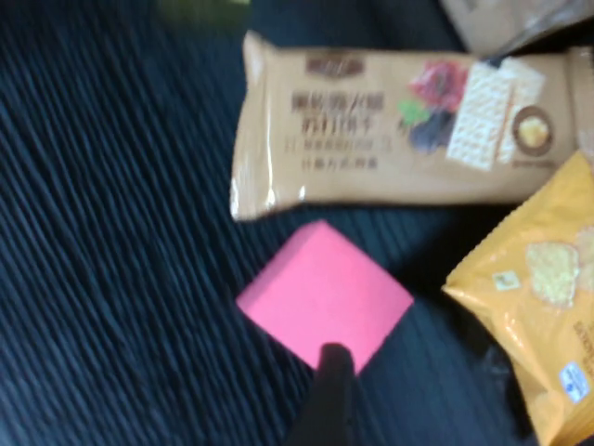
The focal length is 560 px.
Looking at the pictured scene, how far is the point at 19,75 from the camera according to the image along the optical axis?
0.540 ft

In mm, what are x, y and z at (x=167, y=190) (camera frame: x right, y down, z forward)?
(-39, -13, 171)

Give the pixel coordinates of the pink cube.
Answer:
[326, 291]

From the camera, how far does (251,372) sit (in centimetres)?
17.3

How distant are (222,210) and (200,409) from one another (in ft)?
0.198

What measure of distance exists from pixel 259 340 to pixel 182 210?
0.152 ft

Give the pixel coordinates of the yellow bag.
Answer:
(544, 316)

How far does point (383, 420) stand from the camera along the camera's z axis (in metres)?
0.189

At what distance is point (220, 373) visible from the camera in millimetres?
171

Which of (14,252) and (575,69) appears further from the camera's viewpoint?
(575,69)

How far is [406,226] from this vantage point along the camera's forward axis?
0.627 feet

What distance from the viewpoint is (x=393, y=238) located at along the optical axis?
0.622 feet

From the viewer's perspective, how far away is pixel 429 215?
0.634ft

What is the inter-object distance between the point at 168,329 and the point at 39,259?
0.041 meters

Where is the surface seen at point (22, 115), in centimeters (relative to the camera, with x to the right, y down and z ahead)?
(-7.9, -3.4, 16.4)

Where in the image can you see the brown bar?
[400, 125]

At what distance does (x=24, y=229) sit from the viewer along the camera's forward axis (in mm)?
160

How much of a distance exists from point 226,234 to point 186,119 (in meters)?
0.038
